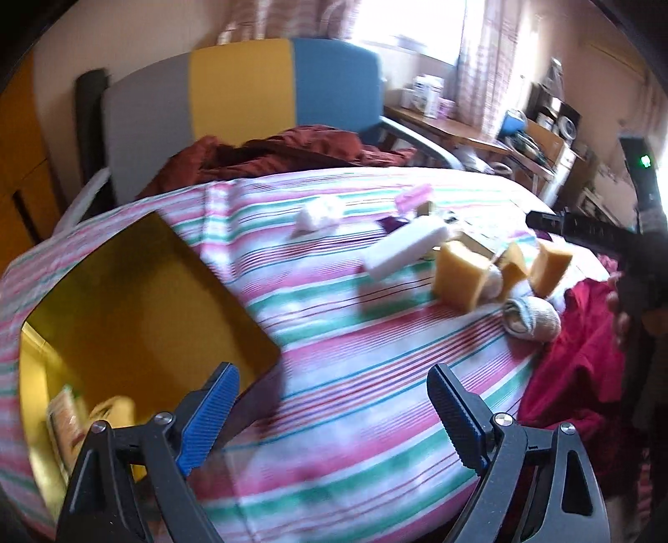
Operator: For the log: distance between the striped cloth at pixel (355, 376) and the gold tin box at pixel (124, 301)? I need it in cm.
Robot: About 27.7 cm.
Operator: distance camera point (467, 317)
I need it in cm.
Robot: About 26.0 cm.
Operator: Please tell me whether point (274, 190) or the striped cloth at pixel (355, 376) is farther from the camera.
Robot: Point (274, 190).
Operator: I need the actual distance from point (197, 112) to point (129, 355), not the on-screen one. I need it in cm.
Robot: About 86.4 cm.
